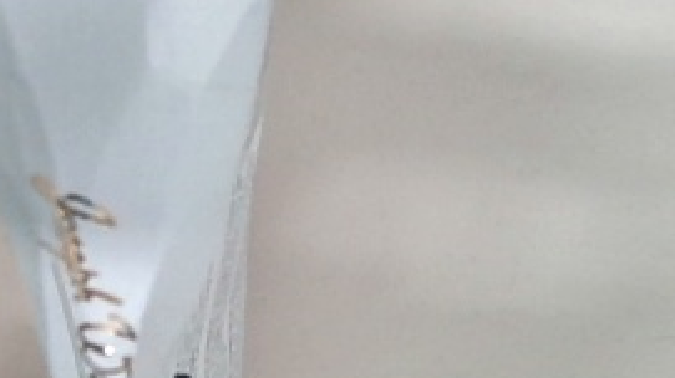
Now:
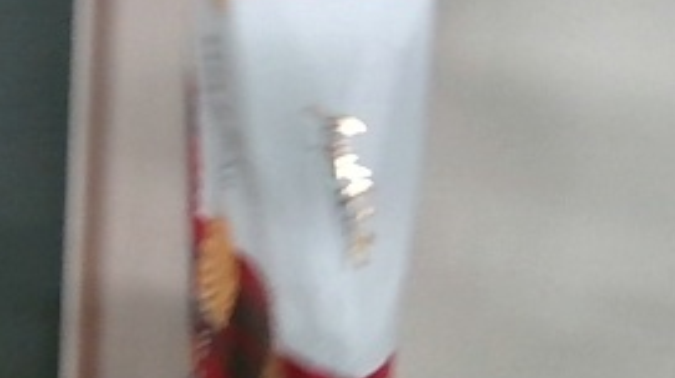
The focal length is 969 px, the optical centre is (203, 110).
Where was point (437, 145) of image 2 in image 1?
[370, 102]
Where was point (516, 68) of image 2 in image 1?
[463, 3]
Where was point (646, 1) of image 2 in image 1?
out of view
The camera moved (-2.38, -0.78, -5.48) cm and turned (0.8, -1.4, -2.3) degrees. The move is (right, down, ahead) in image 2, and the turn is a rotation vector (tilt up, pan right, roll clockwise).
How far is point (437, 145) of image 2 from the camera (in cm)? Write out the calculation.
Same point in image 1: (370, 102)
Lens distortion: small
Corrected for the turn = (370, 102) rotated by (-0.8, 1.4, 2.3) degrees = (394, 123)
Shift in x = 394 - 437 = -43 px
Pixels from centre = 394 - 203 = 191 px
Depth = (focal length * move right - pixels from centre * move ahead) / shift = (969 * (-2.38) - 191 * (-5.48)) / (-43) = (-2306.22 - (-1046.68)) / (-43) = -1259.54 / (-43) = 29.3 cm
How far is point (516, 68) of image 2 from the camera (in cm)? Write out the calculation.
Same point in image 1: (463, 3)
Lens distortion: small
Corrected for the turn = (463, 3) rotated by (-0.8, 1.4, 2.3) degrees = (492, 27)
Shift in y = 27 - 68 = -41 px
Pixels from centre = 27 - 110 = -83 px
Depth = (focal length * move down - pixels from centre * move ahead) / shift = (969 * (-0.78) - (-83) * (-5.48)) / (-41) = (-755.82 - 454.84) / (-41) = -1210.66 / (-41) = 29.5 cm
